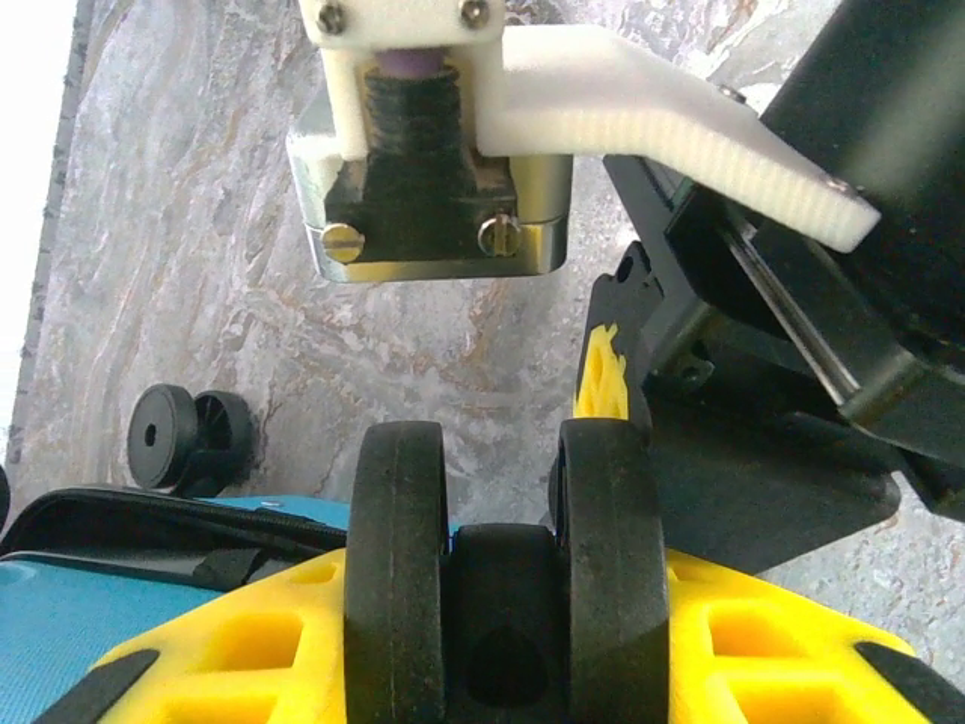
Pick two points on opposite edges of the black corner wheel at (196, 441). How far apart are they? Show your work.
Actual size: about 7.0 cm
Edge pixels: (129, 433), (251, 449)
Size in pixels = sqrt((251 - 129)^2 + (449 - 433)^2) = 123 px
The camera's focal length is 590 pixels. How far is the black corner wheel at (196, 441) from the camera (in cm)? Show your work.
Distance from the camera = focal length * actual size / size in pixels = 590 * 7.0 / 123 = 33.6 cm
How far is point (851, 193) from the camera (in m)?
0.077
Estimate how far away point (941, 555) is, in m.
0.204
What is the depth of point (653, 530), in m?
0.071
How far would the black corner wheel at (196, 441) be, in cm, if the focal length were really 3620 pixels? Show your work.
Distance from the camera = focal length * actual size / size in pixels = 3620 * 7.0 / 123 = 206.0 cm
